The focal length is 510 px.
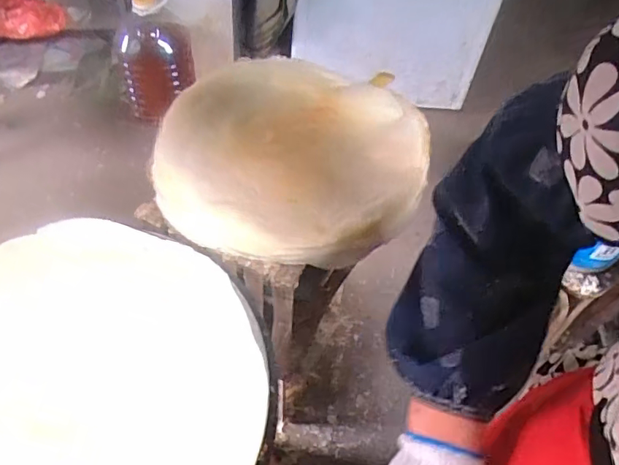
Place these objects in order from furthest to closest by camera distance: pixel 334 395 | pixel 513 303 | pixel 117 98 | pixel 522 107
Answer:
pixel 117 98, pixel 334 395, pixel 513 303, pixel 522 107

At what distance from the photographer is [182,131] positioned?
754mm

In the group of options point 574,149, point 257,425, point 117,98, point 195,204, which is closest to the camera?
point 574,149

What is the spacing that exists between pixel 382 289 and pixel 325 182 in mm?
991

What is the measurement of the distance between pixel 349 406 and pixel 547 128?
1189 millimetres

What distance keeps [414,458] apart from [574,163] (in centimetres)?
26.1

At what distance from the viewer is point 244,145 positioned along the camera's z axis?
0.759 meters

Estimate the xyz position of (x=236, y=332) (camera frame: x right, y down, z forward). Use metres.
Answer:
(-0.074, 0.100, 0.511)

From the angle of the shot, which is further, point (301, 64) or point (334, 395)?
point (334, 395)

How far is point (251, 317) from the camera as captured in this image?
0.522 metres

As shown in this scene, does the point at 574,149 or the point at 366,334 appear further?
the point at 366,334

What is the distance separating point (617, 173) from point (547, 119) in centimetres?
7.2

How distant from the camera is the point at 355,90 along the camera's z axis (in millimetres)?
843

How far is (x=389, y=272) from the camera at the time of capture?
5.457ft

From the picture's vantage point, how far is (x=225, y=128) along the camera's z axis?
77.4cm

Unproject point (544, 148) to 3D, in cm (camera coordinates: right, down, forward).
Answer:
(13.9, -5.0, 30.8)

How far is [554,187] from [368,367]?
3.954 ft

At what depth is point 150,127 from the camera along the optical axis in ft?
6.691

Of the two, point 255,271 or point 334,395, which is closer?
point 255,271

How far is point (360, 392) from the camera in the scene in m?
1.396

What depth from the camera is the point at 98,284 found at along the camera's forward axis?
0.535 meters

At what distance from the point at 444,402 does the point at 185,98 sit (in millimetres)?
598

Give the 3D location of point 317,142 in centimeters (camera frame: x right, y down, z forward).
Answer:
(1.2, -13.6, 77.6)
